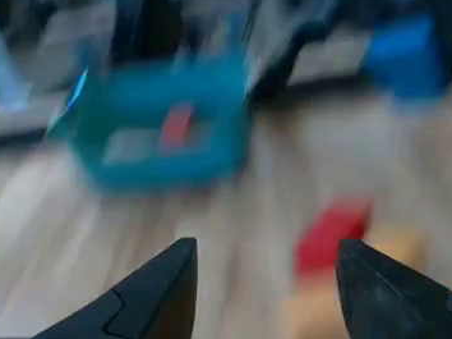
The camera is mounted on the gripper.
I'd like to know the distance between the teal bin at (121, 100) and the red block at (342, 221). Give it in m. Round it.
0.33 m.
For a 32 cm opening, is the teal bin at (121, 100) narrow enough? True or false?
True.
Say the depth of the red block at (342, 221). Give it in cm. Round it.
29 cm.
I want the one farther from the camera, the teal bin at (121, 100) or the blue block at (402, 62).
The teal bin.
